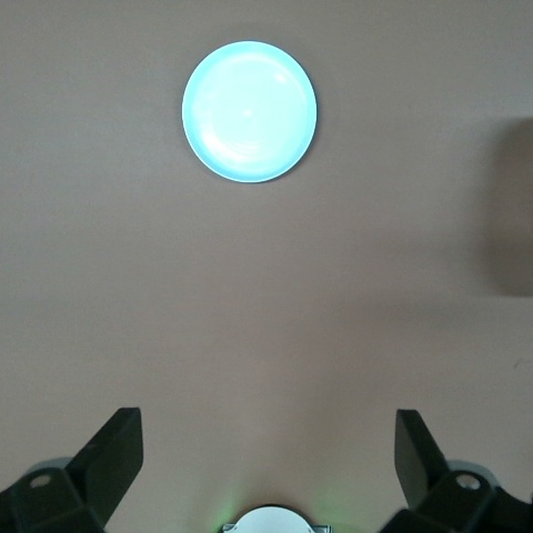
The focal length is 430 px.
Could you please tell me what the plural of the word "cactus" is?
The plural of "cactus" is "cacti" or "cactuses".
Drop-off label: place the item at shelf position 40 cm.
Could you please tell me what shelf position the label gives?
The label gives a shelf position of 40 cm.
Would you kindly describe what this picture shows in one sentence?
A round, glossy light-blue object, which looks like a plate, lies on a plain greyish-beige surface, with two dark gripper fingers and a rounded white object at the bottom edge.
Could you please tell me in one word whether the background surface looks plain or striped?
Plain
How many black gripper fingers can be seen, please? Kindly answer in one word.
Two
Does the blue plate at column 249, row 110 measure less than 0.11m from side to side? Answer yes or no.
No.
